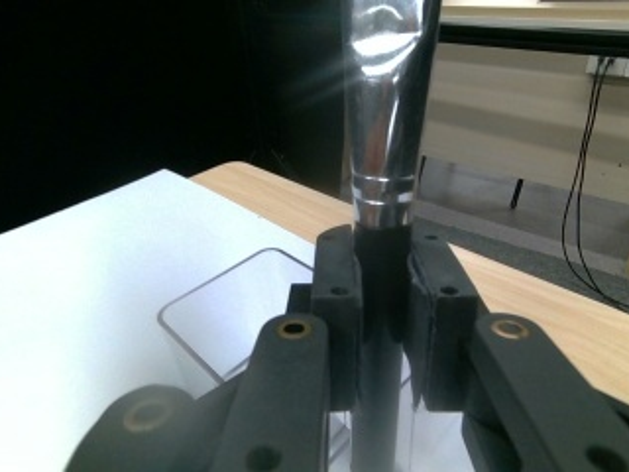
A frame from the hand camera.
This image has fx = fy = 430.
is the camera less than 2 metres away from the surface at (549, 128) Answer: Yes
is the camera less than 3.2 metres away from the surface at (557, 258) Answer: Yes
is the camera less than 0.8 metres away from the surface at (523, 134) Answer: No
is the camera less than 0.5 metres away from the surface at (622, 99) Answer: No
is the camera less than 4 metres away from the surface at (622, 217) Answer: Yes
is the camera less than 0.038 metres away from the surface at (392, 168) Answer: No
